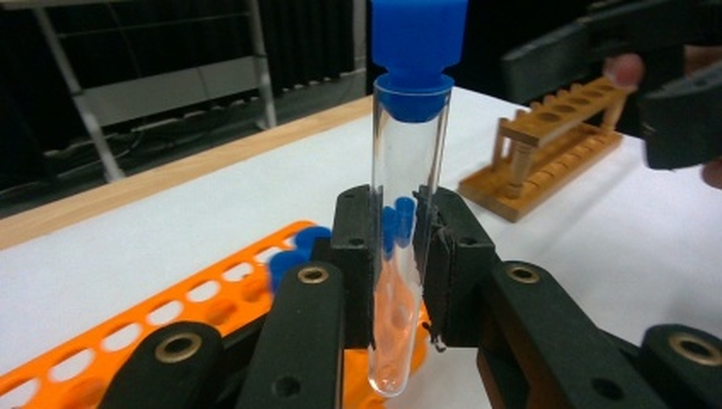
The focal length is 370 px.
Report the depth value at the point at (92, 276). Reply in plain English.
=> Depth: 291 mm.
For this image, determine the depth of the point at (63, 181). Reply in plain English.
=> I'd say 1575 mm.
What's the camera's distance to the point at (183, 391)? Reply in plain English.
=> Estimated at 50 mm.
